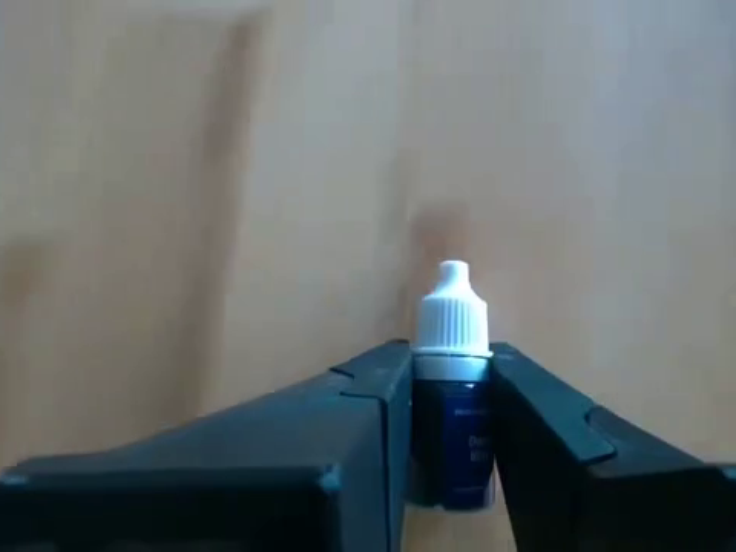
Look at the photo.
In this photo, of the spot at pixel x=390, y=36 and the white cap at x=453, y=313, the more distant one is the spot at pixel x=390, y=36.
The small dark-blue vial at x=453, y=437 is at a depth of 8.8 cm.
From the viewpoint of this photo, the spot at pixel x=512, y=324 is 10.9 cm away.
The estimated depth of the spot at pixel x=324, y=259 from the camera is 11.7 cm.
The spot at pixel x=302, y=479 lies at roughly 3.6 cm from the camera.
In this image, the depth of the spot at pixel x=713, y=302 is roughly 10.5 cm.
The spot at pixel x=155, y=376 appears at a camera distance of 11.6 cm.
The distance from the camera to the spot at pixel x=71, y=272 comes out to 12.3 cm.
